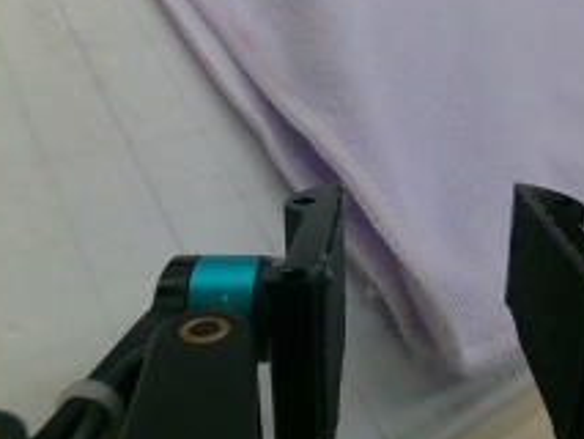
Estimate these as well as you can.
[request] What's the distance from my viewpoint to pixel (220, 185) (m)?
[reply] 0.158 m
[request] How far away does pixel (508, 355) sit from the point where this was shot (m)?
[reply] 0.142 m
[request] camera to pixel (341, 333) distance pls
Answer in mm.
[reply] 88 mm
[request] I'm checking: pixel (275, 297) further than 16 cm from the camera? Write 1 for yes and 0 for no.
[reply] 0
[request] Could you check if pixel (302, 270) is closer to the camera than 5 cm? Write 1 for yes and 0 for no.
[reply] 0
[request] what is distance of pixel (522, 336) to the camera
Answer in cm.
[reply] 9.3 cm
